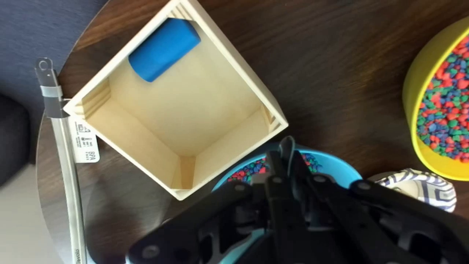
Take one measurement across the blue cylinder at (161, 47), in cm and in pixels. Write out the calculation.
Actual size ≈ 6.5 cm
Opposite edges: (134, 71), (191, 24)
Apparent size = √((191 - 134)² + (71 - 24)²) = 74 px
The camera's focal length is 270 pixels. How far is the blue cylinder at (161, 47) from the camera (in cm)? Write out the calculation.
Depth = focal length × actual size / apparent size = 270 × 6.5 / 74 = 23.7 cm
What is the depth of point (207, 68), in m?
0.268
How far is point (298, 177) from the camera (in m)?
0.137
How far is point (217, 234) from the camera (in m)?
0.104
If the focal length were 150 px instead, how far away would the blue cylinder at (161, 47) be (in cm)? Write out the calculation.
Depth = focal length × actual size / apparent size = 150 × 6.5 / 74 = 13.2 cm
